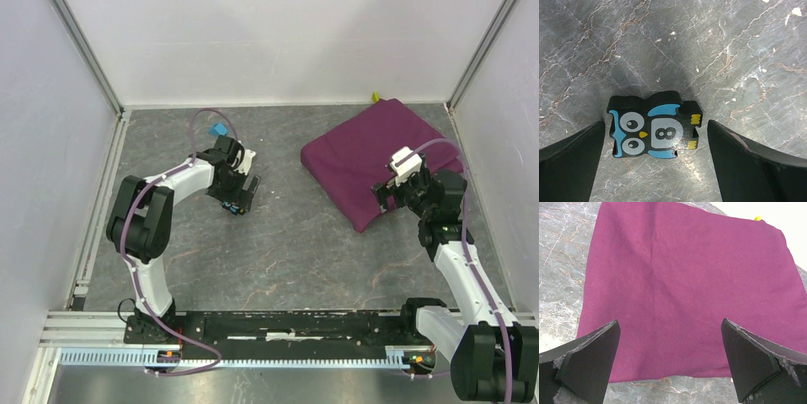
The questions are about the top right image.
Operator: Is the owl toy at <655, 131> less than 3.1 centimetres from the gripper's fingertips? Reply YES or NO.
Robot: YES
